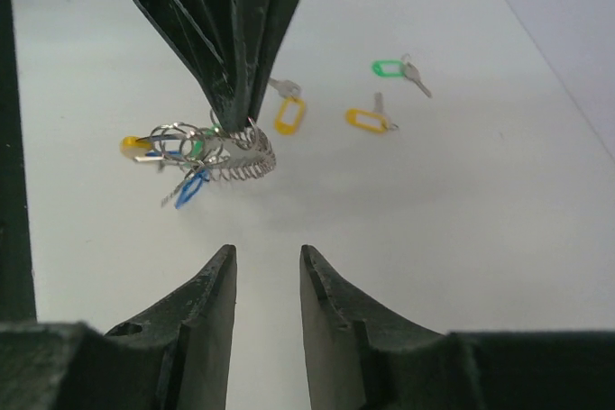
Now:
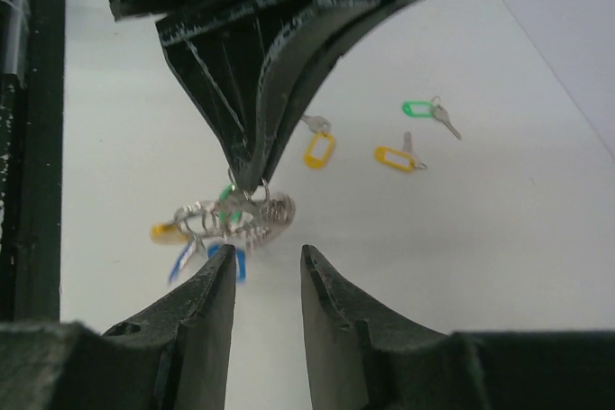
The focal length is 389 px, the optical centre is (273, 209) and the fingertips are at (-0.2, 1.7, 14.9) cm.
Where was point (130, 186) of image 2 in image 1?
[97, 162]
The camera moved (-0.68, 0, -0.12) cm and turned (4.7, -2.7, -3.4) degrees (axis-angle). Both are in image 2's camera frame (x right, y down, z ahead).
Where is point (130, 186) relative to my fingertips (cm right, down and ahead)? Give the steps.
Same point in image 1: (97, 162)
Lens distortion: small
With the camera's turn undone = (97, 162) rotated by (-4.7, 2.7, 3.4) degrees = (122, 185)
Disparity in x = 122 − 130 = -8 px, too small to triangulate
Estimated depth ≈ 33.7 cm
Right of the camera = (x − centre x) × depth / focal length = (130 − 273) × 33.7 / 389 = -12.4 cm
Down from the camera = (y − centre y) × depth / focal length = (186 − 209) × 33.7 / 389 = -2.0 cm
From the fingertips = (right, down, depth) − fingertips = (-12.4, -2.0, 33.7) − (-0.2, 1.7, 14.9) = (-12.2, -3.7, 18.8) cm
Between the fingers? no
